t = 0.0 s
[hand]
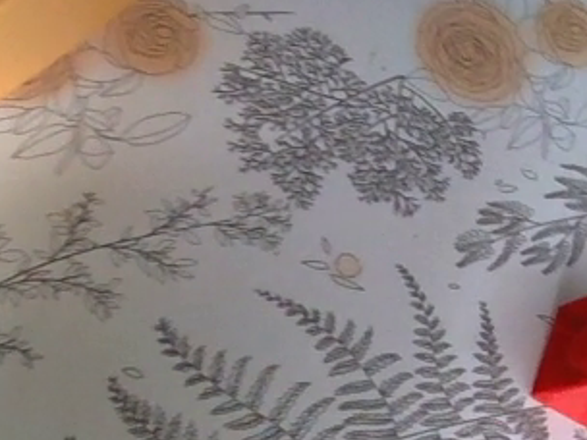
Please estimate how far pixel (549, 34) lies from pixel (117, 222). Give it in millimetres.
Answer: 165 mm
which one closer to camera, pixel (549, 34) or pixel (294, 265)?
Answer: pixel (294, 265)
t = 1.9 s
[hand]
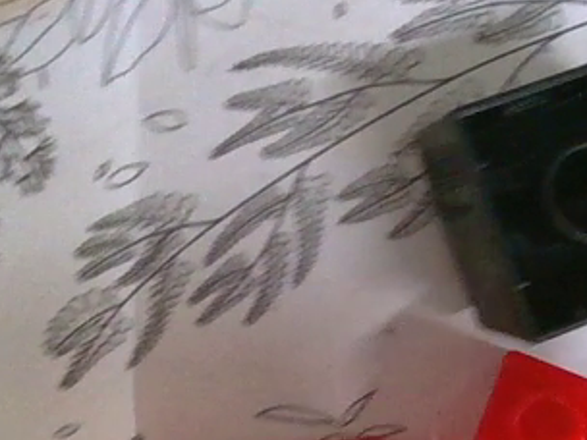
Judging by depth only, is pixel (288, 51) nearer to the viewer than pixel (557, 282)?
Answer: no
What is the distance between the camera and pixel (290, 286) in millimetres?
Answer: 116 mm
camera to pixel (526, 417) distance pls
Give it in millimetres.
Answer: 107 mm
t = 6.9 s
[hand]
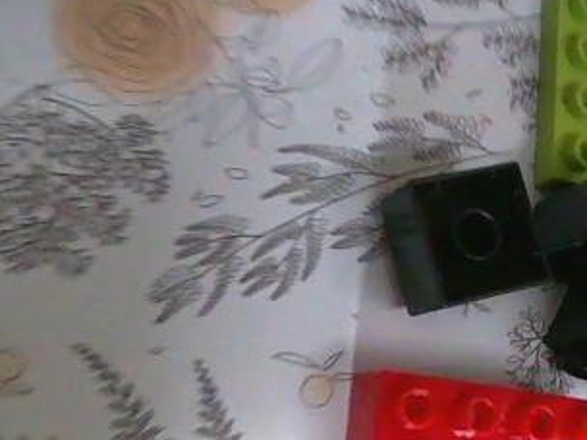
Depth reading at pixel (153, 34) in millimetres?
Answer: 195 mm
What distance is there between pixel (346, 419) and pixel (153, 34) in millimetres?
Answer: 110 mm
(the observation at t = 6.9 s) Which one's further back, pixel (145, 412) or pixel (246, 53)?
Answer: pixel (246, 53)
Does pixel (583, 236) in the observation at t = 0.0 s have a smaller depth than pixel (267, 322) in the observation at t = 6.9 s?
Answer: no
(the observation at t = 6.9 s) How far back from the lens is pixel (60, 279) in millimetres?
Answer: 174 mm
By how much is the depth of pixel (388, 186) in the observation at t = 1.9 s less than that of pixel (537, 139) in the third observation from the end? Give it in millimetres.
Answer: 133 mm
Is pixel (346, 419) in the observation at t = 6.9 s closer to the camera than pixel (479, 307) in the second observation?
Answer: no
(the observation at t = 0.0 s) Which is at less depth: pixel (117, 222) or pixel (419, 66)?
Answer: pixel (117, 222)
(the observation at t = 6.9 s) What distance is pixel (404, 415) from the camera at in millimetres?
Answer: 165 mm
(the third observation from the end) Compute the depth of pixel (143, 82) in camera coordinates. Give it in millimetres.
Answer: 222 mm
